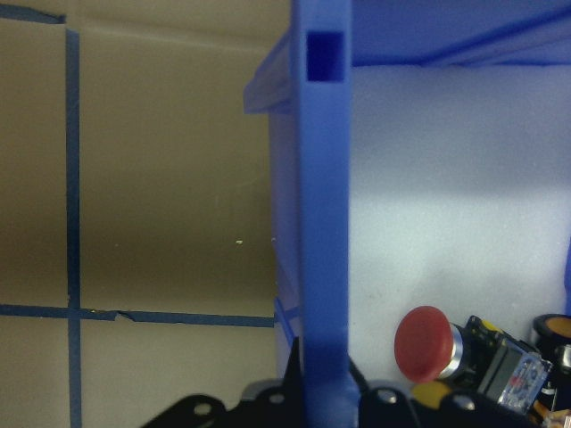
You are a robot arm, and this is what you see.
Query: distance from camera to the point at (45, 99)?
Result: 32.1 cm
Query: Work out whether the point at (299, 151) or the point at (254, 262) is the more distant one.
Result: the point at (254, 262)
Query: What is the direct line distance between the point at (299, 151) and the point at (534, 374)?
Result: 25.0 cm
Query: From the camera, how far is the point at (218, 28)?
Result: 32.4 cm
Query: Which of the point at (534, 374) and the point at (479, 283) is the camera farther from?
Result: the point at (479, 283)
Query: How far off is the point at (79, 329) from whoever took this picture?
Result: 36.2 cm
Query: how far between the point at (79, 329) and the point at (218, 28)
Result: 28.1 cm
